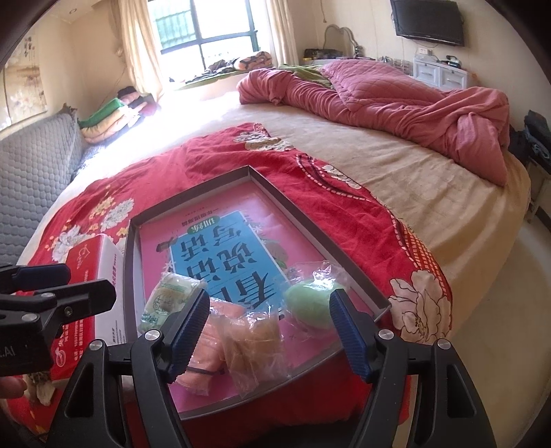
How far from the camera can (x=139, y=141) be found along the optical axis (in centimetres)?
90.4

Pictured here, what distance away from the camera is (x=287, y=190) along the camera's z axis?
0.320 m

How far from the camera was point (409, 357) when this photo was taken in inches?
2.38

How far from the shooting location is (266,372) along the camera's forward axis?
0.129m

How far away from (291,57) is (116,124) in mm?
2322

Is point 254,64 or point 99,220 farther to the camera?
point 254,64

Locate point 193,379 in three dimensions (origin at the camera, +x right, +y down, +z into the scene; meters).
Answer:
(-0.059, 0.108, 0.126)

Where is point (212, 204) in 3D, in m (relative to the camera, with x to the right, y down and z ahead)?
(-0.094, -0.051, 0.327)

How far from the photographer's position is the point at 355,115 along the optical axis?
505mm

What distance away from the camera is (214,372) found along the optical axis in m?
0.138

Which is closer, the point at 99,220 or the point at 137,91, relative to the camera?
the point at 99,220

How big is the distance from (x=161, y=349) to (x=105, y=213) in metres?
0.512

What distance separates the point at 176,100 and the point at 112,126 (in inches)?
46.52

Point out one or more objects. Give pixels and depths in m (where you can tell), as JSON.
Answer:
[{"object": "crumpled pink quilt", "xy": [396, 100], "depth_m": 0.460}, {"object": "floor", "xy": [510, 276]}, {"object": "green sponge", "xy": [308, 303], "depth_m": 0.158}, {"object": "tan sponge", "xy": [255, 339], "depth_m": 0.132}]

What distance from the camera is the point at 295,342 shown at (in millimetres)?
168

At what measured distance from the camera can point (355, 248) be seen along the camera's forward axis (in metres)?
0.224

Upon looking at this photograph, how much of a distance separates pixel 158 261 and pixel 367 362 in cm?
27.3
